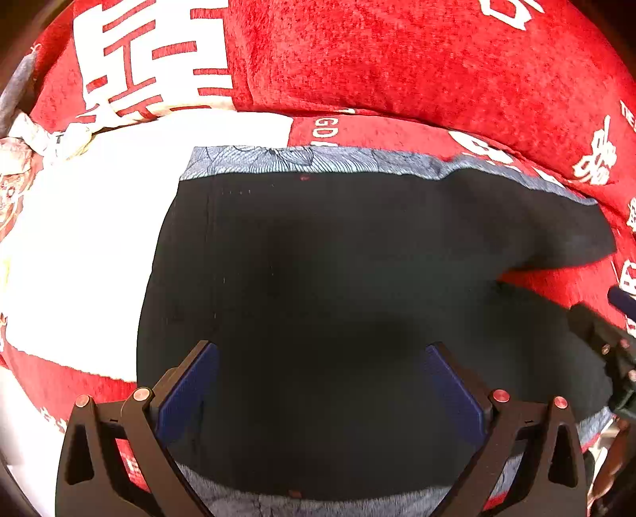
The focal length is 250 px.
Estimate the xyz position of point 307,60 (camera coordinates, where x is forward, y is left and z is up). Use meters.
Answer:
(0.225, 0.016, 0.267)

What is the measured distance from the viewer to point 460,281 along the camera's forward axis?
174mm

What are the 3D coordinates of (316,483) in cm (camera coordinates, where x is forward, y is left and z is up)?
(12.0, 0.3, -14.2)

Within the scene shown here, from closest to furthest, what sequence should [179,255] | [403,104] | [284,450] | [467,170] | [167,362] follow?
[284,450]
[167,362]
[179,255]
[467,170]
[403,104]

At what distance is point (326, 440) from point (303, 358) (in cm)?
5.9

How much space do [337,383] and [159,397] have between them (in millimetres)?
111

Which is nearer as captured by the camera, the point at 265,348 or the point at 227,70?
the point at 265,348

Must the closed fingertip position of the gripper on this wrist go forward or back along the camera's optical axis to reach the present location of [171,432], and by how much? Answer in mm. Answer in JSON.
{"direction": "back", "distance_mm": 72}

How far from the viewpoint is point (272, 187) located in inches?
8.17

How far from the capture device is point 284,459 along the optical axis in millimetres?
127

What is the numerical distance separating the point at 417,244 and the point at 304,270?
92mm

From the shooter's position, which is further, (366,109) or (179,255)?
(366,109)

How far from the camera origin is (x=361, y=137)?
265mm

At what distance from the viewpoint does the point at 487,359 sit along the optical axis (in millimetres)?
149

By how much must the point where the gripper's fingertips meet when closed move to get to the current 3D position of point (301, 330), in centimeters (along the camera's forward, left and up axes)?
(3.2, 1.3, -0.5)

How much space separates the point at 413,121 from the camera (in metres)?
0.30

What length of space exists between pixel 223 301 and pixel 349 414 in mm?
118

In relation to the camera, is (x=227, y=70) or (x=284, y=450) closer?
(x=284, y=450)

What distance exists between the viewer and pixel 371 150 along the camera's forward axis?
23.5cm

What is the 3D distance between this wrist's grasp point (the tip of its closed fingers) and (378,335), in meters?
0.05

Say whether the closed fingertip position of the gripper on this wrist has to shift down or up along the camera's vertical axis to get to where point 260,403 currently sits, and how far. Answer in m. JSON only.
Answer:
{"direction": "down", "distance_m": 0.052}

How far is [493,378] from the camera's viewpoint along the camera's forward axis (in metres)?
0.14

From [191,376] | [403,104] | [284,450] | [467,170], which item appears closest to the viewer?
[191,376]

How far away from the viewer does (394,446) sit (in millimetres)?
131

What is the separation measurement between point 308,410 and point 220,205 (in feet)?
0.58

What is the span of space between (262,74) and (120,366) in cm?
37.2

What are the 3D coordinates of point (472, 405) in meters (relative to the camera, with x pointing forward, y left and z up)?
(0.061, -0.050, -0.044)
